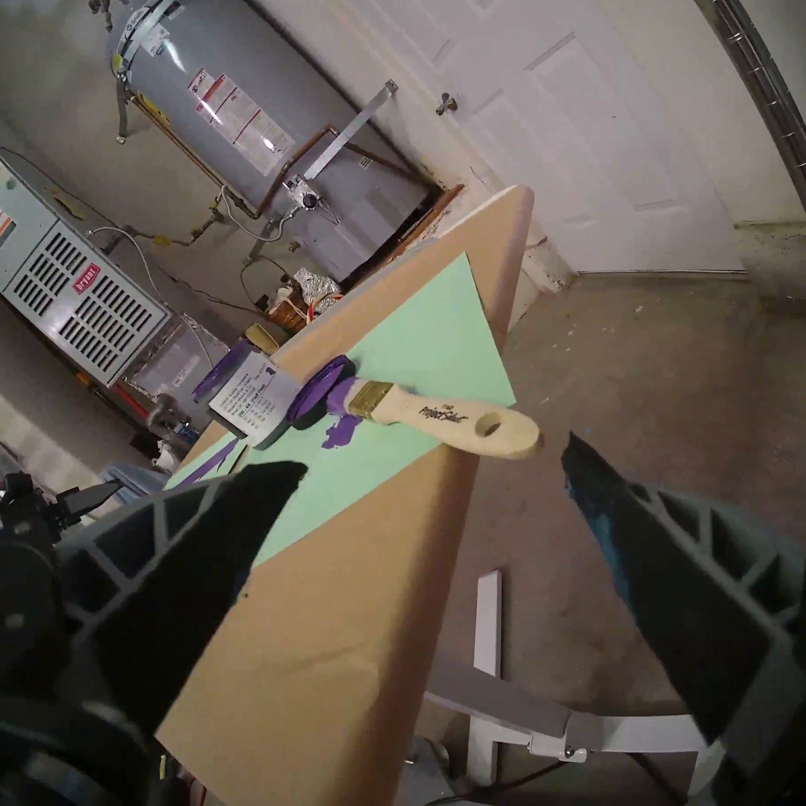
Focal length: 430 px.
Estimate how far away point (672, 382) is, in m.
1.094
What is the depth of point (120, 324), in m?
1.423
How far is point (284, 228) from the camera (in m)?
1.851
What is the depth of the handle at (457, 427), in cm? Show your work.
True size ≈ 2.0 cm
Opposite edges: (453, 446), (465, 399)
Size in the image = √((465 − 453)² + (446 − 399)²) = 49 px
Depth = focal length × true size ÷ size in the image = 430 × 2.0 ÷ 49 = 17.6 cm
